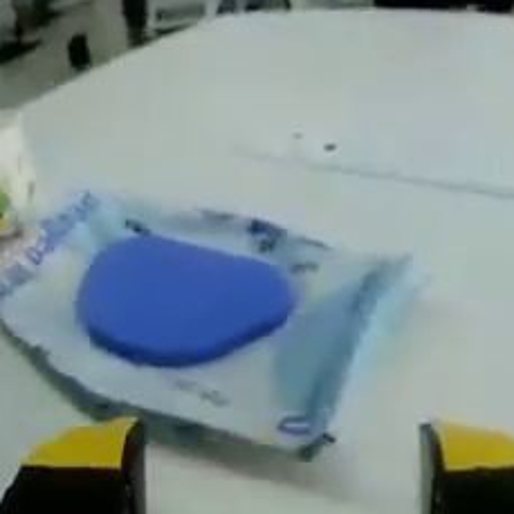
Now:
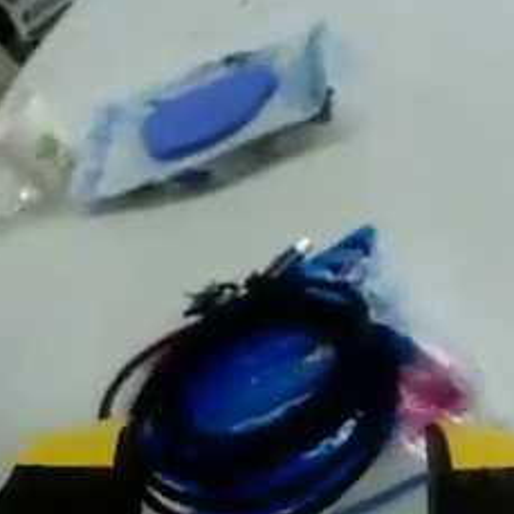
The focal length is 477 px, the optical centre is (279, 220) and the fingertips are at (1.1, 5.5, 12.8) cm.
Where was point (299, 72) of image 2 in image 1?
[323, 327]
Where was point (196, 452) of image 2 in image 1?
out of view
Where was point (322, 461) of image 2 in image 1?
out of view
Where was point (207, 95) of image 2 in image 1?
[197, 271]
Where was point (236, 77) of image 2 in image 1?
[246, 269]
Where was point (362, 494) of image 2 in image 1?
out of view
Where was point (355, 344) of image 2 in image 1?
out of view
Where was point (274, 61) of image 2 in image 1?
[305, 277]
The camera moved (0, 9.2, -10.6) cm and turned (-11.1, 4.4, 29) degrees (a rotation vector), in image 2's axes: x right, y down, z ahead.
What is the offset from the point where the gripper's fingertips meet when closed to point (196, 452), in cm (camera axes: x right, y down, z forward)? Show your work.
Same point in image 1: out of view, so can't triangulate
Depth by eye: about 15.1 cm
Right of the camera: about -2.9 cm
Down from the camera: about 8.1 cm
Offset = (right, down, depth) - fingertips = (-2.9, 8.1, 15.1) - (1.1, 5.5, 12.8) = (-4.0, 2.6, 2.3) cm
Would the fingertips close on that exact spot? no
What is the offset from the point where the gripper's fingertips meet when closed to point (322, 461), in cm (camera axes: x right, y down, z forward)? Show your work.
Same point in image 1: out of view, so can't triangulate
Depth by eye: about 13.6 cm
Right of the camera: about 1.3 cm
Down from the camera: about 7.6 cm
Offset = (right, down, depth) - fingertips = (1.3, 7.6, 13.6) - (1.1, 5.5, 12.8) = (0.2, 2.1, 0.8) cm
Would the fingertips close on that exact spot? no
